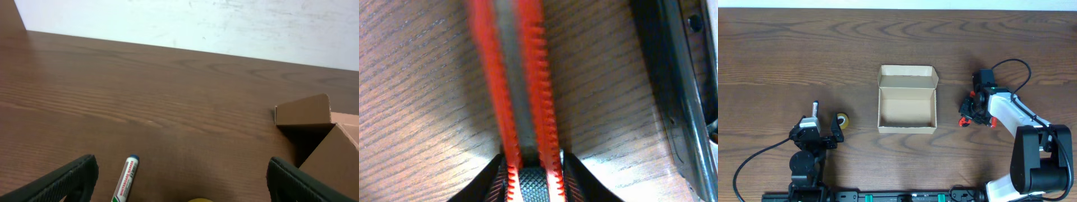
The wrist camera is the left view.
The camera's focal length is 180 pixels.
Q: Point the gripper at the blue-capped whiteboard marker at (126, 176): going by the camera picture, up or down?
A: down
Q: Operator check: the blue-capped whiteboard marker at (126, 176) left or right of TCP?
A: left
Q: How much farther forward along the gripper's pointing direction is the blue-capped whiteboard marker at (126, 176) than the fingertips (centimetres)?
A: 8.8 cm
